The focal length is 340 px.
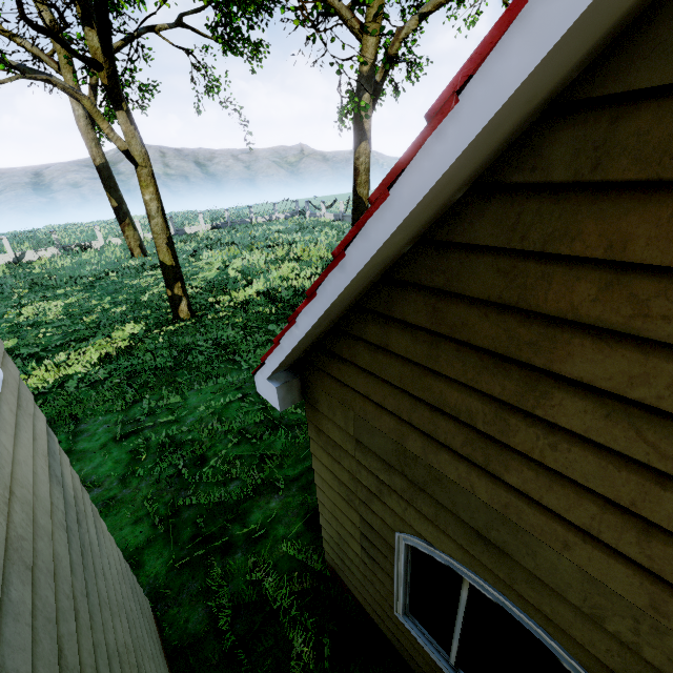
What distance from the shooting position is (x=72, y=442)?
25.6ft

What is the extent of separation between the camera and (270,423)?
7953 mm

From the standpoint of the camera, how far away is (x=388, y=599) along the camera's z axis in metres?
3.52

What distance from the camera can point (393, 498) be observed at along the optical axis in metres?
2.79

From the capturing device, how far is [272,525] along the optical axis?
5629 millimetres

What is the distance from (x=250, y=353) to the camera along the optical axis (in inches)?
431

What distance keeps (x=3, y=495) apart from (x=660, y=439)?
2.86 m

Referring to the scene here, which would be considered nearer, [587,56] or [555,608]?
[587,56]

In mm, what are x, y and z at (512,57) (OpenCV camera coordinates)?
(506, -802, 966)

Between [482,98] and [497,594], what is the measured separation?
2705mm

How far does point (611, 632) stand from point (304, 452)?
5856mm

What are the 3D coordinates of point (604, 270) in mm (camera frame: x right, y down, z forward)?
(966, -237, 1215)

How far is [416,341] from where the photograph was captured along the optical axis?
203 cm

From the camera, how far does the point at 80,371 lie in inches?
426

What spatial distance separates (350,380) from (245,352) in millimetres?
9009

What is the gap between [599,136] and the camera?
1.10m

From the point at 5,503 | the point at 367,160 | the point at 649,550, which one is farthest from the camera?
the point at 367,160

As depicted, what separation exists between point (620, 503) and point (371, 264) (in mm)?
1527

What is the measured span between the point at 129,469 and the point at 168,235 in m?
9.62

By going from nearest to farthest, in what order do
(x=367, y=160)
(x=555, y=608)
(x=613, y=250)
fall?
1. (x=613, y=250)
2. (x=555, y=608)
3. (x=367, y=160)

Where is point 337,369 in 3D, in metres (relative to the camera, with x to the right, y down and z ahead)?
(0.00, 0.28, 2.85)

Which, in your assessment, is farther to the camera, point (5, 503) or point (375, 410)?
point (375, 410)

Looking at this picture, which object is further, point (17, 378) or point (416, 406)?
point (17, 378)
